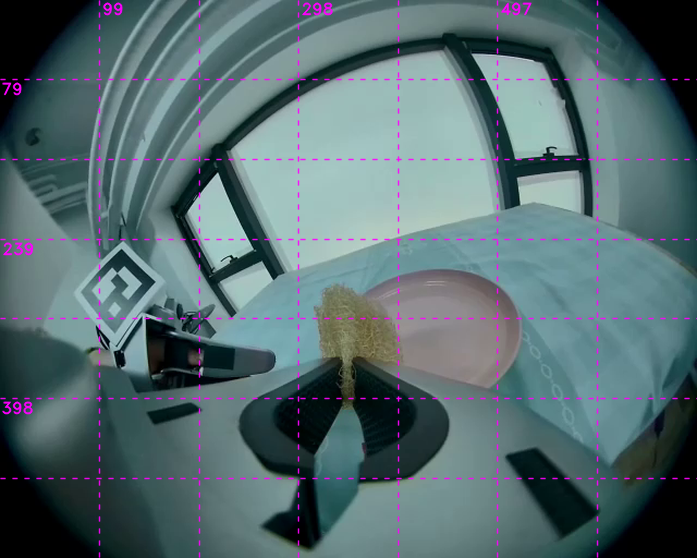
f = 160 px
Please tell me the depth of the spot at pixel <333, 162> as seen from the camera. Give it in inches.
33.5 in

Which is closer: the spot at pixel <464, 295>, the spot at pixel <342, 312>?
The spot at pixel <342, 312>

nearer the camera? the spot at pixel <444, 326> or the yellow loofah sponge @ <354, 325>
The yellow loofah sponge @ <354, 325>

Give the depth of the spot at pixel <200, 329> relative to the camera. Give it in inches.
53.1 in

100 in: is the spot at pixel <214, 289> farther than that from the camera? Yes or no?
No

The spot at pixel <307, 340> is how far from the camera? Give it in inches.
12.1 in

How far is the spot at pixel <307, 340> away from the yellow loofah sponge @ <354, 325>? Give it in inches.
9.1 in

